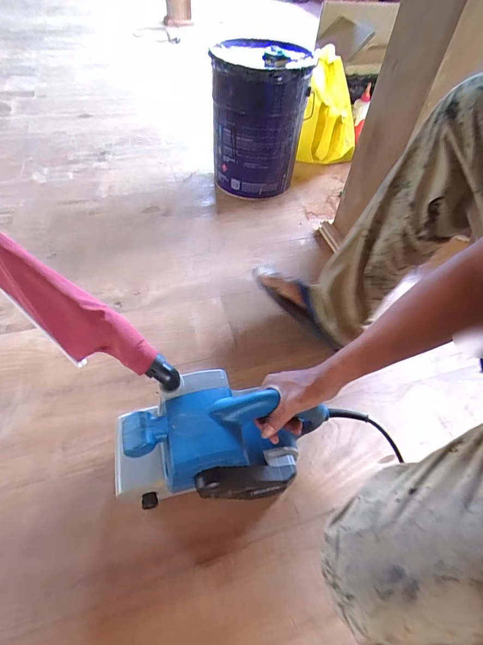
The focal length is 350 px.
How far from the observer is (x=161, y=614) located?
1.557 ft

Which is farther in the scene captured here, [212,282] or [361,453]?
[212,282]

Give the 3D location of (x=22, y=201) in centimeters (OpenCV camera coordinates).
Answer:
(-64.8, -35.7, 103.7)

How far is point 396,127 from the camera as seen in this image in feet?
2.484

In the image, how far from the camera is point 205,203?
1109 mm

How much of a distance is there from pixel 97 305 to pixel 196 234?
577mm

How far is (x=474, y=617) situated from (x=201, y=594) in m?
0.343

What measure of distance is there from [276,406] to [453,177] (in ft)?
1.315

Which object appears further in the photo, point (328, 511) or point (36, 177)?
point (36, 177)

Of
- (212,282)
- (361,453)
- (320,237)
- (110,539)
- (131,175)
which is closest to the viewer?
(110,539)

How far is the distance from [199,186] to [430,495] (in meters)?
1.083

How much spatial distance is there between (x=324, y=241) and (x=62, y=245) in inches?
28.47

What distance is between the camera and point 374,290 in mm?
669

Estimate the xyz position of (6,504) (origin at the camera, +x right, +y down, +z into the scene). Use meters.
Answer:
(-0.367, 0.284, 0.547)

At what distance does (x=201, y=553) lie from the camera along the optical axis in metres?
0.523

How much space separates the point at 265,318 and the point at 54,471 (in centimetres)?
50.9

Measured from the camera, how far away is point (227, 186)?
1132 millimetres

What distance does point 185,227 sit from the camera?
1.015 meters

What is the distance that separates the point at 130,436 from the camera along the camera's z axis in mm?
472

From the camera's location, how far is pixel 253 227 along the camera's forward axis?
105.1cm

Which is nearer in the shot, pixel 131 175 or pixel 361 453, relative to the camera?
pixel 361 453

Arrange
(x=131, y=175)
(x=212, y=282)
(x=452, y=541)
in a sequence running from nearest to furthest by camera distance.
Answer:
(x=452, y=541) → (x=212, y=282) → (x=131, y=175)

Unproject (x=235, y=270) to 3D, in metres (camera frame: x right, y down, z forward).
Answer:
(-0.015, -0.136, 0.928)
